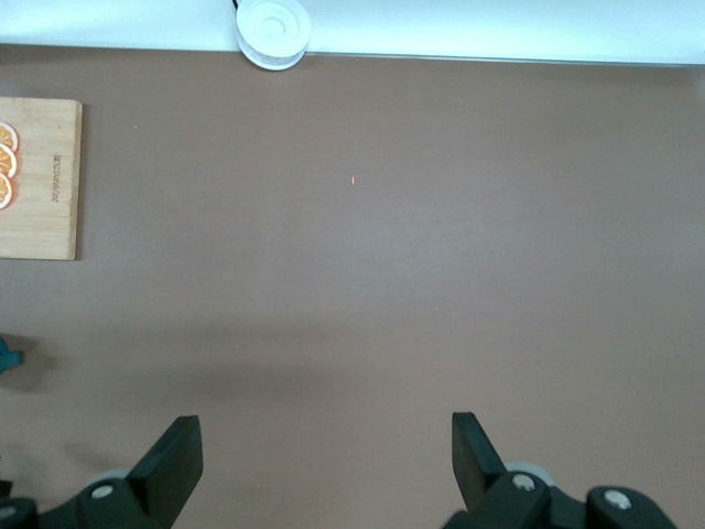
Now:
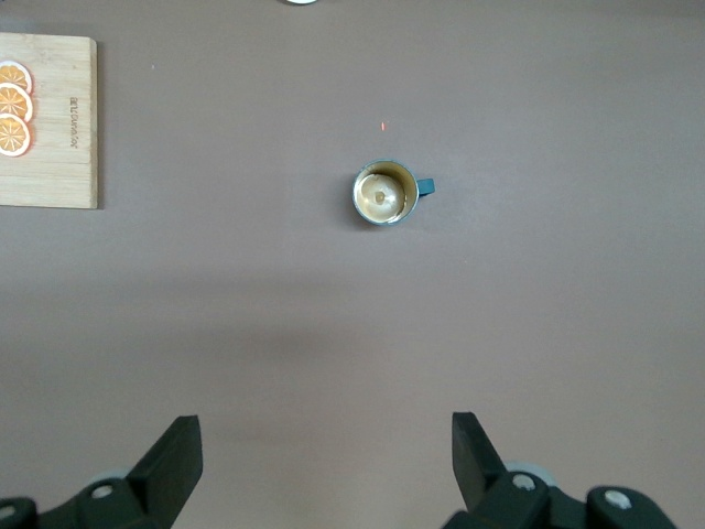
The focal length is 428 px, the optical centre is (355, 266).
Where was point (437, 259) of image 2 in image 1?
[408, 307]
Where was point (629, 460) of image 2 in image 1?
hidden
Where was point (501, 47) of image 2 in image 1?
[462, 108]
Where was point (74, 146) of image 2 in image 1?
[55, 200]
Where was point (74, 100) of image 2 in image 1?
[57, 157]
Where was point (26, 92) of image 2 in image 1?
[12, 150]
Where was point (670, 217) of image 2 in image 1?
[629, 263]
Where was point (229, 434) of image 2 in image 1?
[200, 489]
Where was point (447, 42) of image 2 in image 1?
[412, 104]
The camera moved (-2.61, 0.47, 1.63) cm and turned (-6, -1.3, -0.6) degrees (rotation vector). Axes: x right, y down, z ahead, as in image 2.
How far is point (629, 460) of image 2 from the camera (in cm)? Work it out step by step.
Match in image 1: hidden, so can't triangulate
Estimated depth ≈ 65.6 cm
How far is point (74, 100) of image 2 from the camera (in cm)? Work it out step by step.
Match in image 1: (57, 157)
Lens distortion: small
Corrected for the turn = (57, 157) rotated by (6, 1.3, 0.6) degrees = (63, 107)
Parallax in x = 63 − 74 = -11 px
Pixels from centre = 63 − 355 = -292 px
Depth = (focal length × move right − pixels from centre × move ahead) / parallax = (428 × (-2.61) − (-292) × 1.63) / (-11) = (-1117.08 − (-475.96)) / (-11) = -641.12 / (-11) = 58.3 cm
